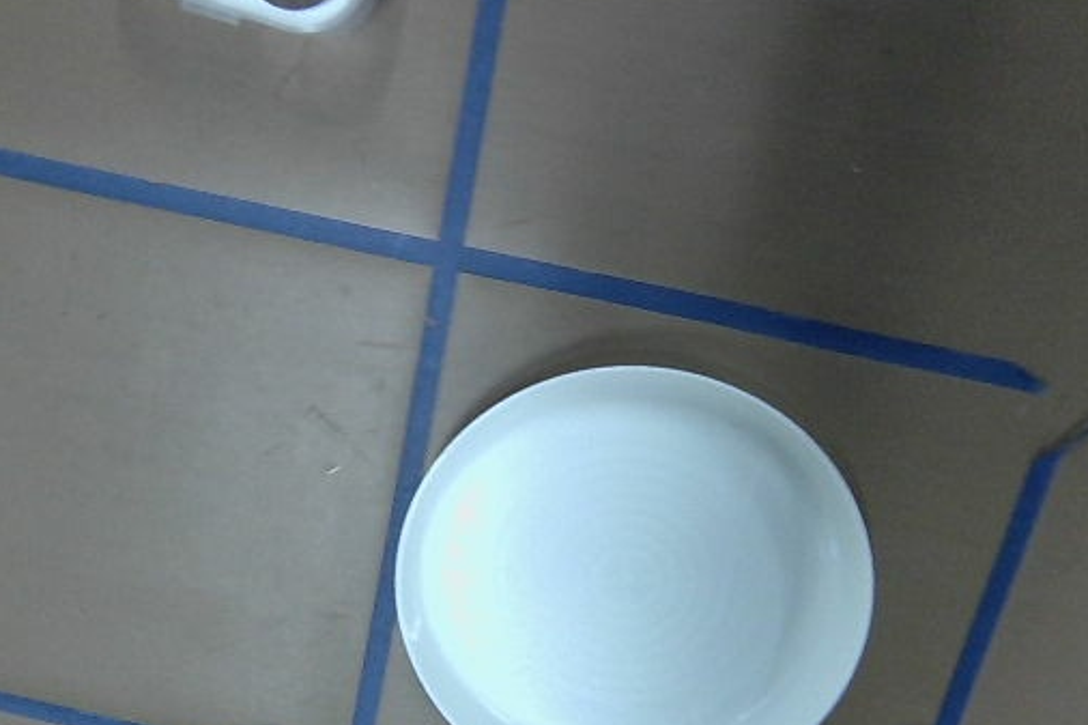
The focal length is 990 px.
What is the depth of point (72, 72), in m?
0.377
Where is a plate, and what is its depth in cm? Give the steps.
Pixel: (635, 562)
Endpoints: (396, 585), (871, 585)
Span in the image = 871 - 396 = 475 px
Physical span ~ 18.8 cm
Depth = focal length * physical span / span in the image = 990 * 18.8 / 475 = 39.2 cm
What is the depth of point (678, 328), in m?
0.385
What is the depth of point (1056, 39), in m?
0.350
